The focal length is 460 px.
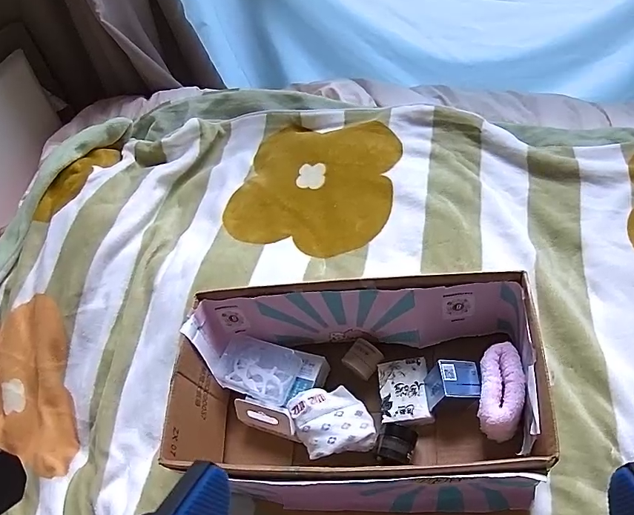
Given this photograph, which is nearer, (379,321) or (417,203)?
(379,321)

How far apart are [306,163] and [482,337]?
378 millimetres

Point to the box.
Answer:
(384, 492)

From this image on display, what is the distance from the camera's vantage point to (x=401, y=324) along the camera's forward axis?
42.4 centimetres

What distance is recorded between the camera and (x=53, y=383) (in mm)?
531

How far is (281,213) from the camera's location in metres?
0.630

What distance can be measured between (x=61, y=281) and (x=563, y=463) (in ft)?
2.140

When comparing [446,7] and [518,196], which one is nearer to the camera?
[518,196]

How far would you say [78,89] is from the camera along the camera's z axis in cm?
100.4

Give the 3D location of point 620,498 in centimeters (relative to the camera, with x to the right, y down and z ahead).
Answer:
(7.2, 5.7, 8.0)

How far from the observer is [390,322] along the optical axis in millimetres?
427

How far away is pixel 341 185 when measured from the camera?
62.9 cm

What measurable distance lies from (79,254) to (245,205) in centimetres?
25.2

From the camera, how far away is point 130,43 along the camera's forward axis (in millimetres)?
836

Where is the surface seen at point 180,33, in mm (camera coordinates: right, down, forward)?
(-345, -537, 960)

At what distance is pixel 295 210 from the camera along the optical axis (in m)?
0.627

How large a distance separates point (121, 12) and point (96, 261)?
0.585 metres

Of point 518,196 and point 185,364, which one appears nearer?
point 185,364
